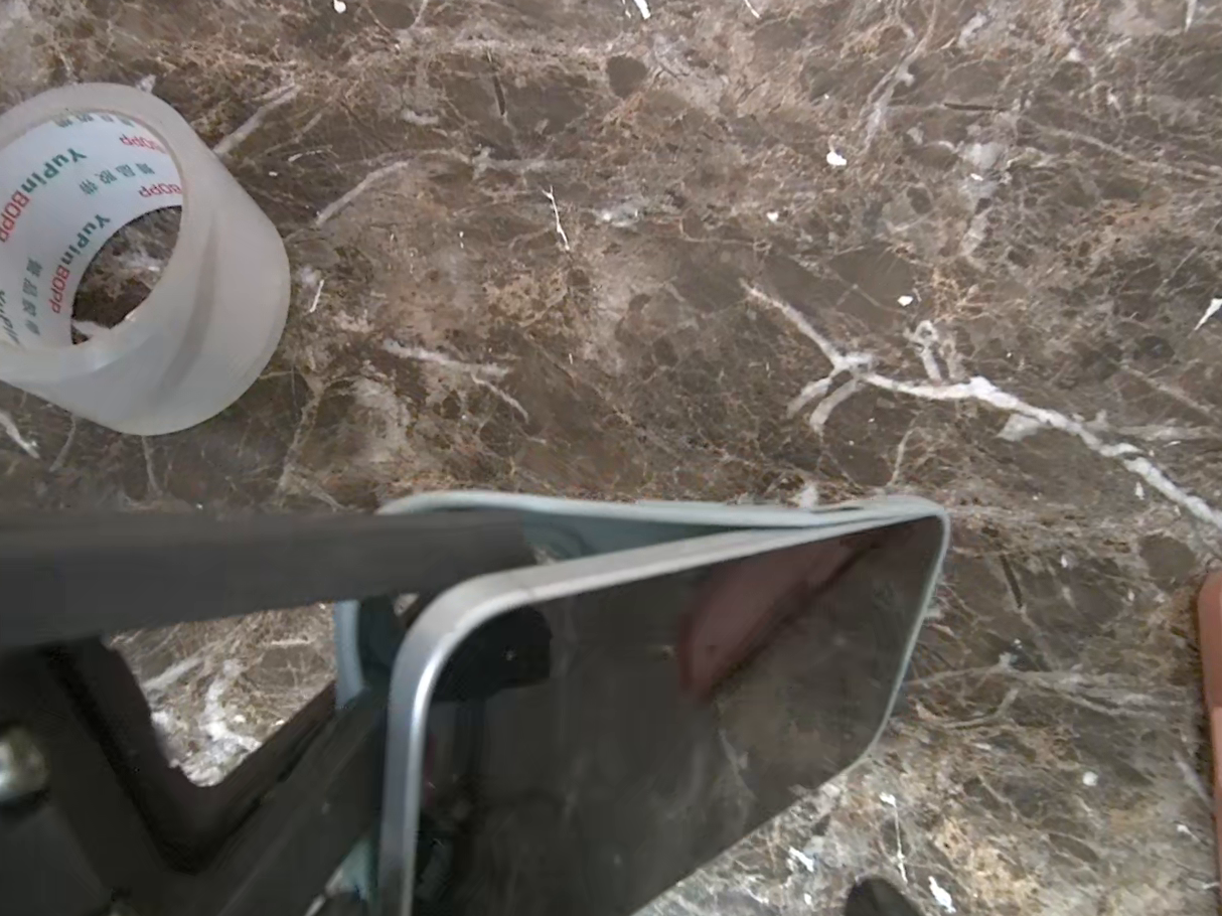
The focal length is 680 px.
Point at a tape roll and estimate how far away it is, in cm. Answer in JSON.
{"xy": [94, 152], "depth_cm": 23.4}
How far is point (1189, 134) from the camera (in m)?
0.24
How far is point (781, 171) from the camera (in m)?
0.25
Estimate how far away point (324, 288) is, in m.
0.25
